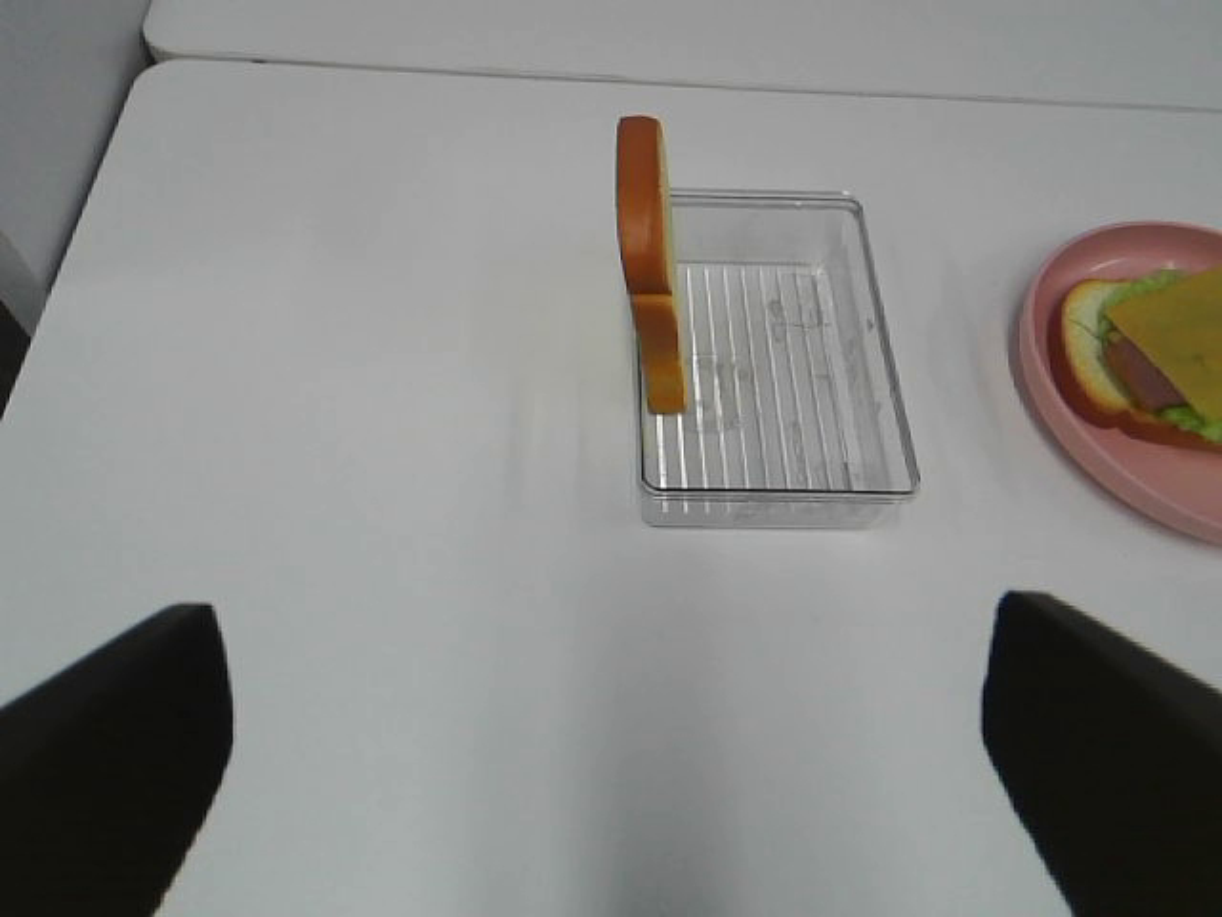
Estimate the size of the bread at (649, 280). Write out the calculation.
True span ≈ 15.1 cm
Edges: (635, 116), (661, 413)
Span in pixels = √((661 − 635)² + (413 − 116)²) = 298 px
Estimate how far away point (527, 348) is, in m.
0.53
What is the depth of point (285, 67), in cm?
63.6
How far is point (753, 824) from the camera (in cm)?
40.7
